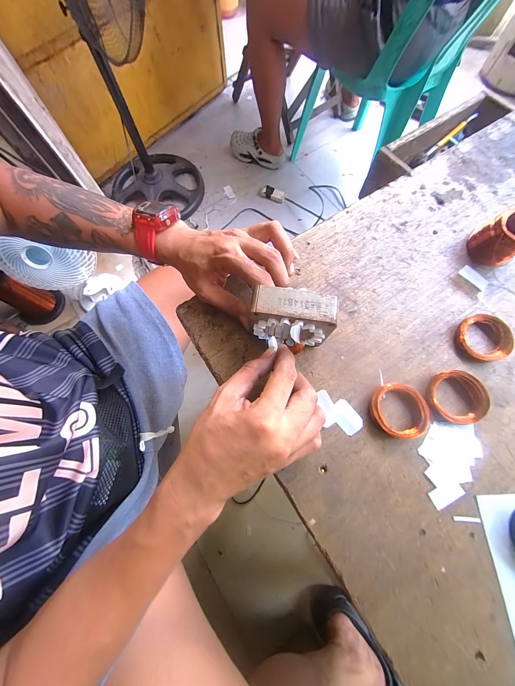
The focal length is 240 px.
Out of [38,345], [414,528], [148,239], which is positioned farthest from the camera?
[38,345]

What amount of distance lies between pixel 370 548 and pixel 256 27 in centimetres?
138.3

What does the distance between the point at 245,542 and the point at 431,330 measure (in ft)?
2.231

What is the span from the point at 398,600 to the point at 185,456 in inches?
8.49

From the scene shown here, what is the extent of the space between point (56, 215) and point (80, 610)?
14.79 inches

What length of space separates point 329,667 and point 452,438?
1.642ft

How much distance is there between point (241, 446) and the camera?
0.584 ft

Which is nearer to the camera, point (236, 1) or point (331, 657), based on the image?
point (331, 657)

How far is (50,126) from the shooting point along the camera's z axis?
1.968ft

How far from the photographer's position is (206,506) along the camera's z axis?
7.64 inches

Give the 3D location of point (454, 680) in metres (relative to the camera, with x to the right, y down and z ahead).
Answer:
(0.154, 0.265, 0.191)

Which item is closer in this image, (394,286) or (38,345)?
(394,286)

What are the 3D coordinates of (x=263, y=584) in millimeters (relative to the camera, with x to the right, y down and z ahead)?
(14, 603, 606)

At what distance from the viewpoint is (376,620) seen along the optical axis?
20.0 centimetres

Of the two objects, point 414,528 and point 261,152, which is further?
point 261,152

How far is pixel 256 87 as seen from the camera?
101.2cm

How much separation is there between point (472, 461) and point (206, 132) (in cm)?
169.9

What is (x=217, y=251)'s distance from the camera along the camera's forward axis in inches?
9.39

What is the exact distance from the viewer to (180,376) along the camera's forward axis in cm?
45.8

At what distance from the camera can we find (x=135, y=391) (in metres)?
0.366

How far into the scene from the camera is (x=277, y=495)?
657 millimetres

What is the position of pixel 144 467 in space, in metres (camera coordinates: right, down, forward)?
(-0.160, 0.177, 0.344)

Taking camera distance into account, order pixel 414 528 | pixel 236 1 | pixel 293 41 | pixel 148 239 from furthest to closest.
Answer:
pixel 236 1, pixel 293 41, pixel 148 239, pixel 414 528
